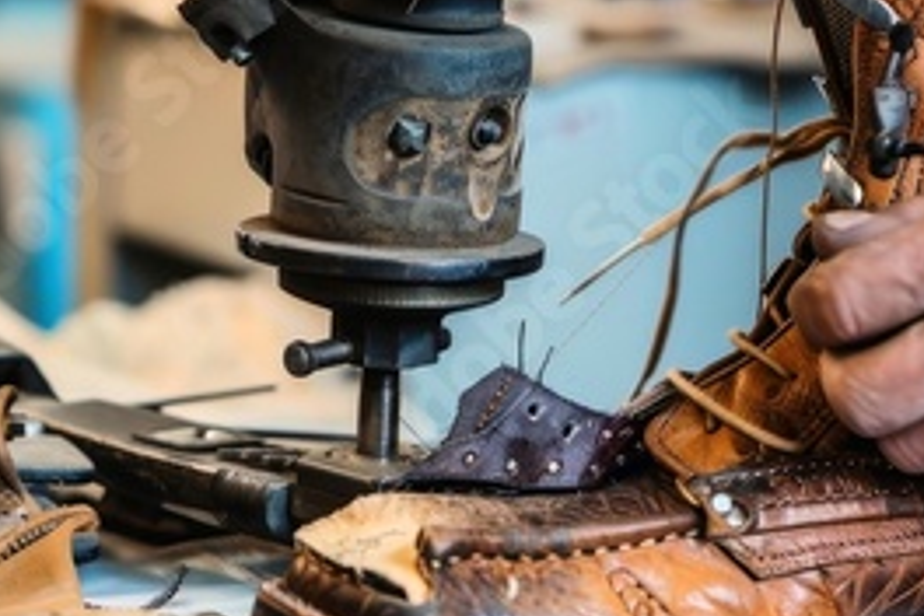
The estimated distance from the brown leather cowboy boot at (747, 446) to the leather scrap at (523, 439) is 0.07 m.
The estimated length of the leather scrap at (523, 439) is 0.08 m.
